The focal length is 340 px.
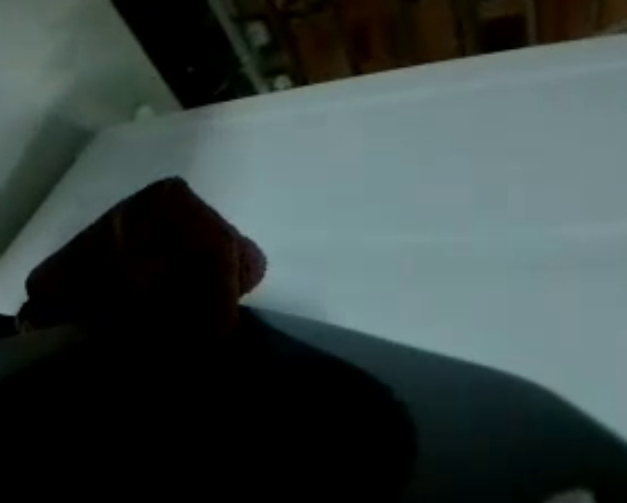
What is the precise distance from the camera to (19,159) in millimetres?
211

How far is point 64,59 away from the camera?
0.23m

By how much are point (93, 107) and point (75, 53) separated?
6.2 cm

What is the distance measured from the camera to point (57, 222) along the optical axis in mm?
209

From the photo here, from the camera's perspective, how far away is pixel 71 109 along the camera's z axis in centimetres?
25.0

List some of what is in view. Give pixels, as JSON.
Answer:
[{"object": "cloth", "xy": [152, 246]}]

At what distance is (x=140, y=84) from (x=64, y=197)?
190 mm

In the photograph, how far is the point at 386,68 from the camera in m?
0.33

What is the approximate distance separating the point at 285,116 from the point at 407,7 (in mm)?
195

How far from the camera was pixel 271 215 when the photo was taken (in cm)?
15.6

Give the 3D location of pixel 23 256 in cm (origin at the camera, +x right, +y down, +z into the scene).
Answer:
(-20.8, 1.8, 19.8)

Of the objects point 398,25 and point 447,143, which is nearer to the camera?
point 447,143

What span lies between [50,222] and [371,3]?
34.3cm

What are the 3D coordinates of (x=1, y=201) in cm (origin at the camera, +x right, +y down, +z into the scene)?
(-25.2, -2.4, 20.4)

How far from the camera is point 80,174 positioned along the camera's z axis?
0.775ft

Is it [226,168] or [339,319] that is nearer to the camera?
[339,319]

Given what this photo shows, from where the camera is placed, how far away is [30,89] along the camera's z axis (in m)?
0.20

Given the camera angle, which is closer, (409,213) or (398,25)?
(409,213)
